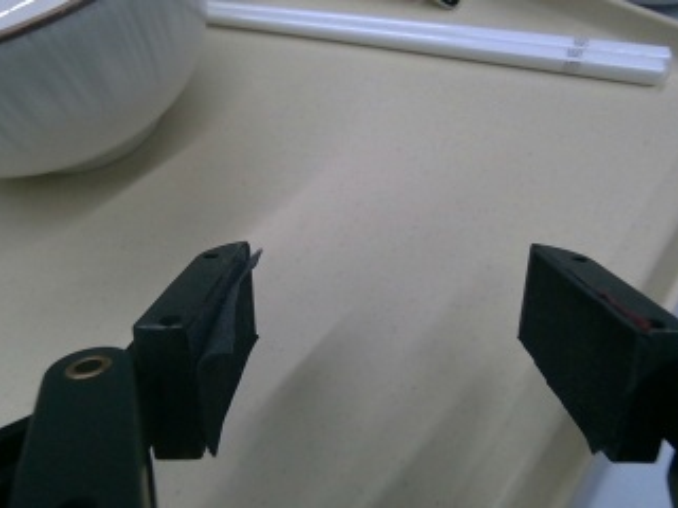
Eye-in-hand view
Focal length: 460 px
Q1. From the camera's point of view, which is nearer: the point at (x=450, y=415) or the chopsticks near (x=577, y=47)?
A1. the point at (x=450, y=415)

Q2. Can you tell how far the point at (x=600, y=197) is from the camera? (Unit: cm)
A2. 18 centimeters

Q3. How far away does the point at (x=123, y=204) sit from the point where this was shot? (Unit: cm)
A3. 21 centimeters

